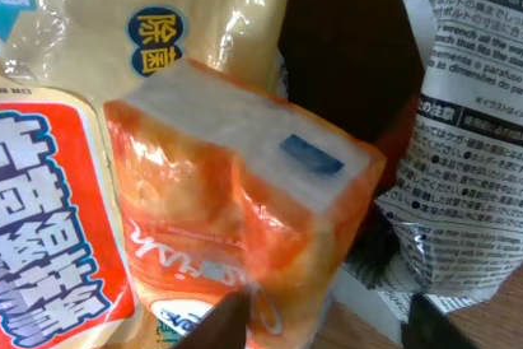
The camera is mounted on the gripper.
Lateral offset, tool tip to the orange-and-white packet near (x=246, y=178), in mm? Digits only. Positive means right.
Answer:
-13
